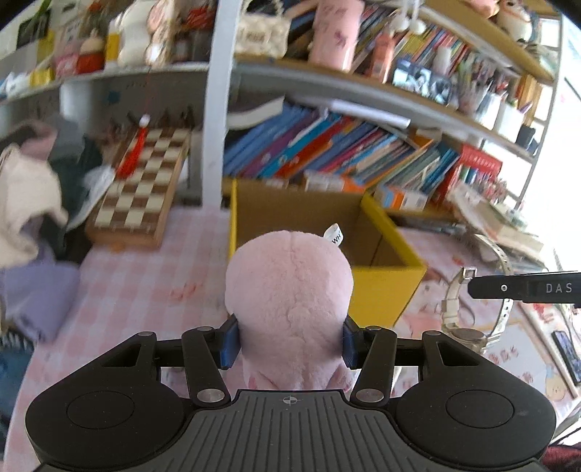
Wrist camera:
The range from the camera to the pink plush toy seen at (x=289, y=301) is 118 millimeters.
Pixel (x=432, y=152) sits 631 millimeters from the camera.
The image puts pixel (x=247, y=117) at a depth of 499 millimeters.
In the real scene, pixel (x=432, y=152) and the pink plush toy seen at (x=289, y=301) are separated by 703 millimeters, point to point.
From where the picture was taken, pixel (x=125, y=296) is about 332 millimeters away.
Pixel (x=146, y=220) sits 399 millimeters from the camera.
